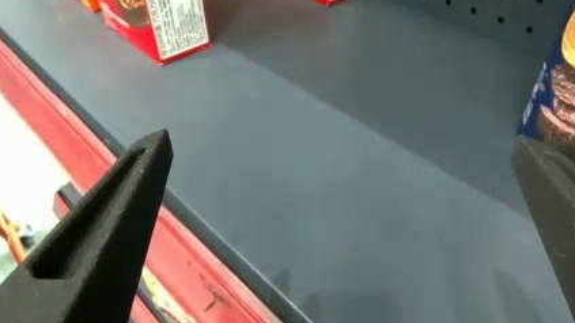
Prompt: The bare grey shelf board @ 329,148 is how far from the surface at 336,306? In inches, please.
Response: 4.2

Prompt: Can the camera see the can right now? Yes or no?
Response: no

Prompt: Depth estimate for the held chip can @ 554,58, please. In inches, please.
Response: held chip can not found

